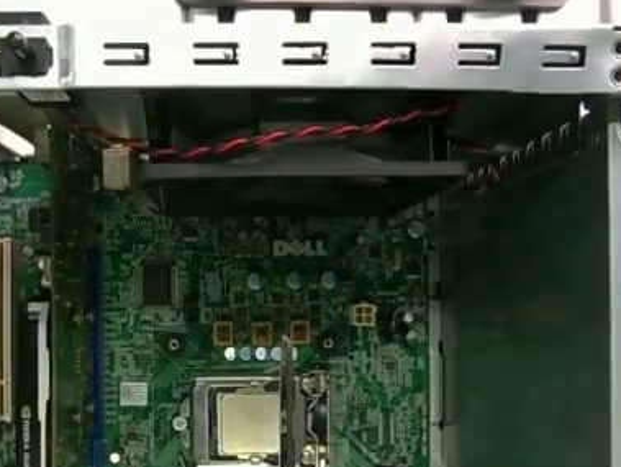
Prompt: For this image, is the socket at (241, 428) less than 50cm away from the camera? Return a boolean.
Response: True

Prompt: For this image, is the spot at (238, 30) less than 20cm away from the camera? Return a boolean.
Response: True

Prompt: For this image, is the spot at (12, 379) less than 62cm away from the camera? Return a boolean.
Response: True

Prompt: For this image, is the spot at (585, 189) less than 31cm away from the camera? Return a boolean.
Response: True

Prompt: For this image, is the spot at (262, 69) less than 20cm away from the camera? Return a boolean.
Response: True

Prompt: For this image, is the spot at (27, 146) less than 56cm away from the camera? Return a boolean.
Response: True

